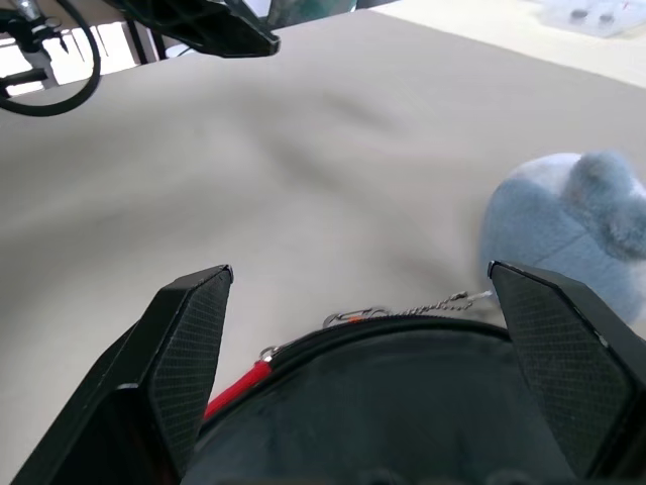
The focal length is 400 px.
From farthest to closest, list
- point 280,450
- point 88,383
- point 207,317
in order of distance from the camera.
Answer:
point 280,450 → point 207,317 → point 88,383

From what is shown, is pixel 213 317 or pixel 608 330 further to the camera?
pixel 213 317

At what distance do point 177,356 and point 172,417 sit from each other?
10 mm

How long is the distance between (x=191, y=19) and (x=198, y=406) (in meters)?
0.128

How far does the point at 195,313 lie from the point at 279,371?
0.077m

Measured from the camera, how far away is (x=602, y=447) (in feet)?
0.208

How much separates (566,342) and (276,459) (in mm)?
102

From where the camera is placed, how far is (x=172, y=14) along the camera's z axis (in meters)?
0.145

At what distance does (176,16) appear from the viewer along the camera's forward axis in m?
0.143

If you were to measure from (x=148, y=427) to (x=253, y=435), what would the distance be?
0.085 m

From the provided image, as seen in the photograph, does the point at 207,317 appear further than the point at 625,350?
Yes

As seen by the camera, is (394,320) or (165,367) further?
(394,320)

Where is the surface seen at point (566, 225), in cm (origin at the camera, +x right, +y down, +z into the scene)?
(9.8, -0.6, 15.7)

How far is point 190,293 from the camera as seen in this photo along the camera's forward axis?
79 mm

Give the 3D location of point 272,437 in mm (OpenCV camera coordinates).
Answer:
(-16, 68, 139)

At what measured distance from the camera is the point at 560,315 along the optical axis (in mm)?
76

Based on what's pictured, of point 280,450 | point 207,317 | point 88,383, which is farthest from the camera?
point 280,450

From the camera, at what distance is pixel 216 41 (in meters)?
0.144

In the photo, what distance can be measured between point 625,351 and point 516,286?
3.0 centimetres

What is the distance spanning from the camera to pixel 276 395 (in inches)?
5.70

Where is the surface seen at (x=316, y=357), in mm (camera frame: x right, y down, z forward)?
(0, 44, 152)

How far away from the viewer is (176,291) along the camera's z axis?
79mm

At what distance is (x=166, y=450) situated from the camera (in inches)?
2.60
